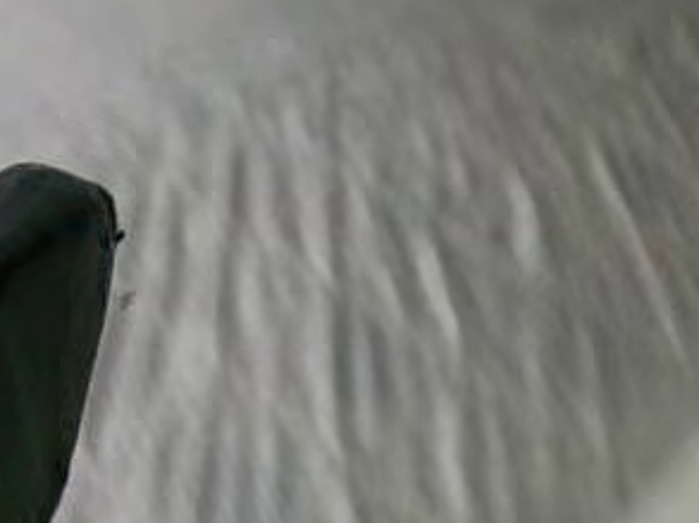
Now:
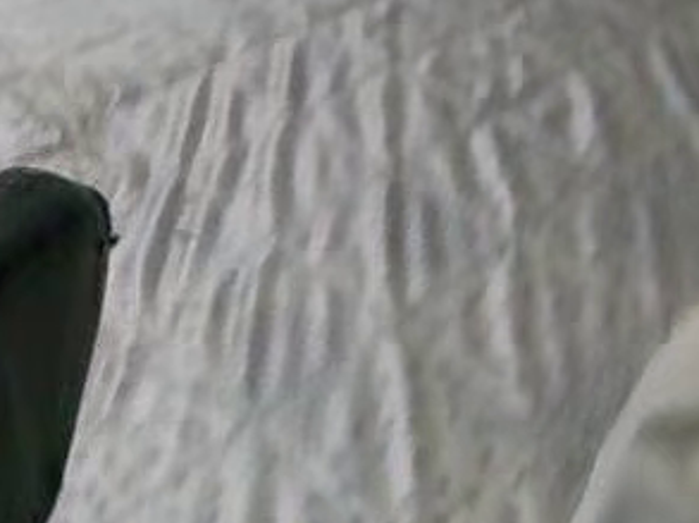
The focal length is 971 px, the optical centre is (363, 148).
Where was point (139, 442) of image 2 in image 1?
out of view
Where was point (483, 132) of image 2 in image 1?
[427, 244]
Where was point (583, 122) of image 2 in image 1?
[527, 234]
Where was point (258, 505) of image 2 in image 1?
out of view
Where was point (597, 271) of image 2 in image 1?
[547, 410]
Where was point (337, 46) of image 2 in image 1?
[276, 140]
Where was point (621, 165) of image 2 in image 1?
[565, 285]
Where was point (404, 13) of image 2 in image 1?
[342, 102]
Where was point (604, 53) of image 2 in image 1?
[545, 154]
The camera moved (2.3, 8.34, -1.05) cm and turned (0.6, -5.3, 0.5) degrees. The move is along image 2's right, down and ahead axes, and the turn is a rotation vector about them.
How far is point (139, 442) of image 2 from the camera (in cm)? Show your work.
In image 1: out of view, so can't triangulate
Depth ~ 46.3 cm
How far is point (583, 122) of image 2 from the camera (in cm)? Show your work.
In image 1: (527, 234)
Lens distortion: small
Corrected for the turn = (527, 234) rotated by (-0.6, 5.3, -0.5) degrees = (622, 244)
Disparity in y = 244 - 122 = 122 px
Pixels from centre = 244 - 148 = 96 px
Depth = (focal length * move down - pixels from centre * move ahead) / disparity = (971 * 8.34 - 96 * (-1.05)) / 122 = (8098.14 - (-100.8)) / 122 = 8198.94 / 122 = 67.2 cm
